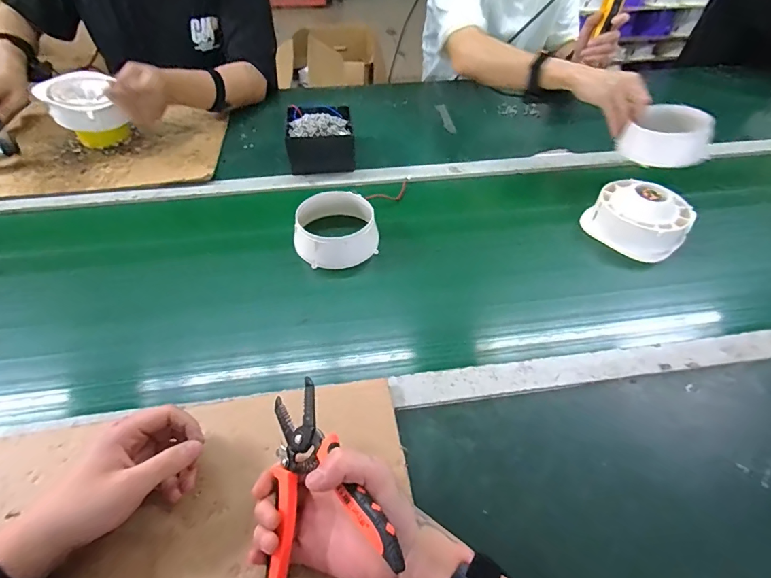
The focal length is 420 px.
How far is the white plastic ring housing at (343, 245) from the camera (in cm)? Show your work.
Opposite edges: (293, 231), (378, 231)
True span ≈ 12.8 cm
Apparent span = 378 − 293 = 85 px
Distance from the camera = focal length × true span ÷ apparent span = 420 × 12.8 ÷ 85 = 63.2 cm
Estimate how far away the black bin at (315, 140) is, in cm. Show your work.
Opposite edges: (284, 140), (354, 140)
True span ≈ 12.9 cm
Apparent span = 354 − 284 = 70 px
Distance from the camera = focal length × true span ÷ apparent span = 420 × 12.9 ÷ 70 = 77.4 cm
